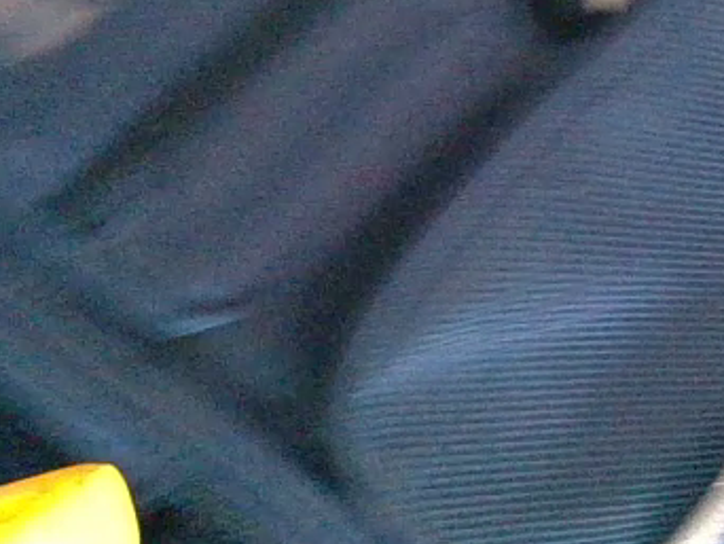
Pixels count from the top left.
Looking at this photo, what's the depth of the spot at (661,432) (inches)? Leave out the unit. 7.2
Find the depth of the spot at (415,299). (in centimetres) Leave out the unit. 17.0
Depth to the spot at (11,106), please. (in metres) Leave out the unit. 0.156
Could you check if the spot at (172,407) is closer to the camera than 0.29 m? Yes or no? yes
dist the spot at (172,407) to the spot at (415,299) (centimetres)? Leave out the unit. 5.0
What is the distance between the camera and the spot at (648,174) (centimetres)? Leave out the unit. 18.2
